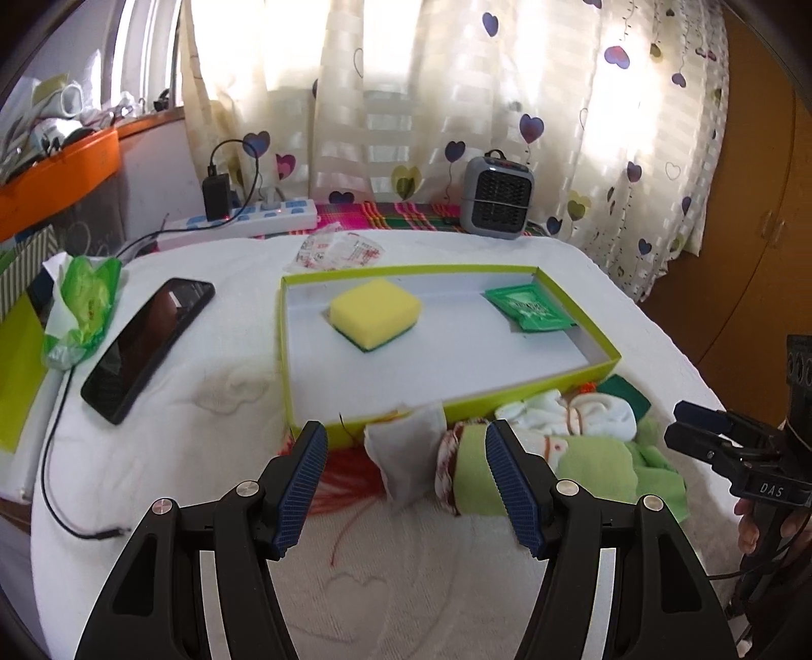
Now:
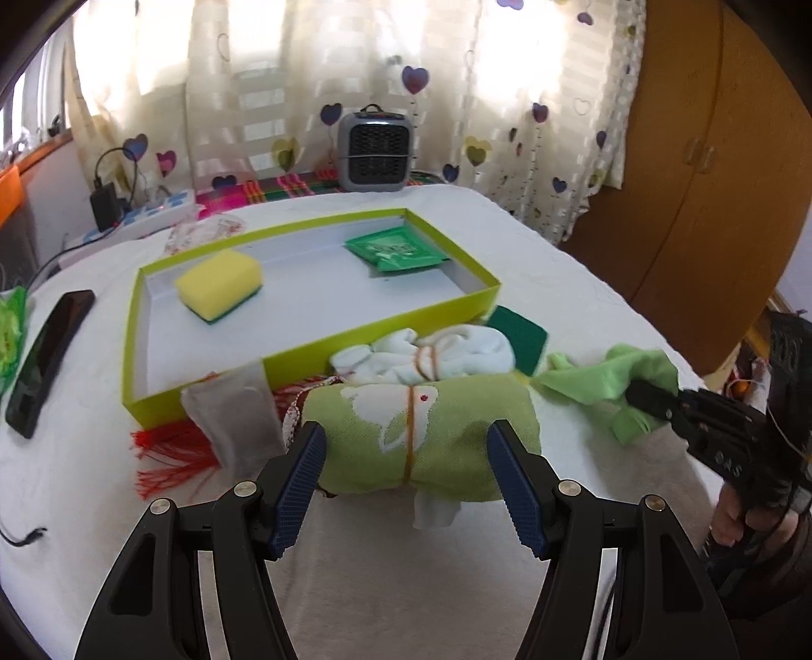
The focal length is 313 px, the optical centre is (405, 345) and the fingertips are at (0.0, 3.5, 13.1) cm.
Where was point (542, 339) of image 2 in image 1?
[645, 408]
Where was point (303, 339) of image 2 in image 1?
[465, 386]
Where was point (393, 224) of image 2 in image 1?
[525, 281]
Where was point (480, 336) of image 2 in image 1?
[617, 407]
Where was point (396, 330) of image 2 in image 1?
[546, 390]
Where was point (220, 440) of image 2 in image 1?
[394, 474]
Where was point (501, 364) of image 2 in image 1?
[627, 432]
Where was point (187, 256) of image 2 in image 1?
[333, 275]
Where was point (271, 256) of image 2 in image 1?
[418, 293]
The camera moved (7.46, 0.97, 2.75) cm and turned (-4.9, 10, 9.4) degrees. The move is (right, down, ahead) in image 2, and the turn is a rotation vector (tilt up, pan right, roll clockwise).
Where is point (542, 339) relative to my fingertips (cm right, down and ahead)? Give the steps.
Same point in image 1: (645, 408)
Lens distortion: too large to triangulate
Depth by eye ≈ 21.6 cm
Right of the camera ≈ 10.1 cm
Down from the camera ≈ -0.4 cm
From the fingertips = (right, down, depth) - fingertips = (10.1, -0.4, 21.6) - (0.0, 3.5, 13.1) = (10.1, -3.9, 8.5) cm
Between the fingers? no
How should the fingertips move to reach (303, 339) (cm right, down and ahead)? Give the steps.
Same point in image 1: (465, 386)
Lens distortion: small
With the camera's turn undone = (465, 386) rotated by (4.9, -10, -9.4) degrees = (413, 353)
Disparity in x = 413 - 303 = 110 px
Pixels from centre = 413 - 405 = 8 px
Depth = (focal length × move right - pixels from centre × move ahead) / disparity = (313 × 7.46 - 8 × 2.75) / 110 = (2334.98 - 22) / 110 = 2312.98 / 110 = 21.0 cm
Right of the camera ≈ -7.0 cm
Down from the camera ≈ -0.4 cm
From the fingertips = (right, down, depth) - fingertips = (-7.0, -0.4, 21.0) - (0.0, 3.5, 13.1) = (-7.0, -3.9, 7.9) cm
Between the fingers? no
